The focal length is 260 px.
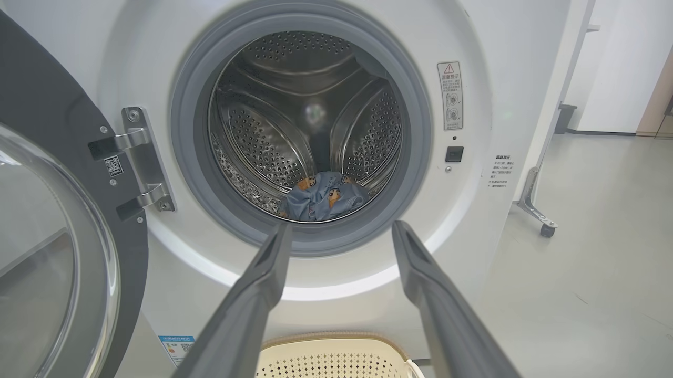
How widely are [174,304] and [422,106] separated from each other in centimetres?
45.2

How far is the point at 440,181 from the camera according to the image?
333mm

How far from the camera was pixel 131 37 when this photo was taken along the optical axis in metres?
0.236

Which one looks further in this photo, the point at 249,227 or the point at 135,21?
the point at 249,227

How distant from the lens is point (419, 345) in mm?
467

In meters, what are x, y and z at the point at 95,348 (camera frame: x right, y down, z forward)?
(-0.229, 0.138, 0.226)

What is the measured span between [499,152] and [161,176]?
0.408m

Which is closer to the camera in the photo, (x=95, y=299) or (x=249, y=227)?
(x=95, y=299)

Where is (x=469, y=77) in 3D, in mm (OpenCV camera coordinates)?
(143, -136, 276)

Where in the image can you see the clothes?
(323, 197)

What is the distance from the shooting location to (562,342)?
657mm

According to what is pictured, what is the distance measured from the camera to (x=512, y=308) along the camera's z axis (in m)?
0.744

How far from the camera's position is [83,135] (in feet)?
0.709

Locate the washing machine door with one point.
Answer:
(63,252)

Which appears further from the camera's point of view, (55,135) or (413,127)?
(413,127)

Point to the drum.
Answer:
(263, 142)

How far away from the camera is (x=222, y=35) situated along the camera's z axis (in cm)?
24.8

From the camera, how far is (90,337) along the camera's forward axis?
22.6 cm

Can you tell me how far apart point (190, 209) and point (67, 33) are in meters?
0.214

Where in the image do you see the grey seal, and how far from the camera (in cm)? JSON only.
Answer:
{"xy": [189, 157], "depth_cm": 30.0}

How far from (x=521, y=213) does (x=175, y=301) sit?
1.223 metres
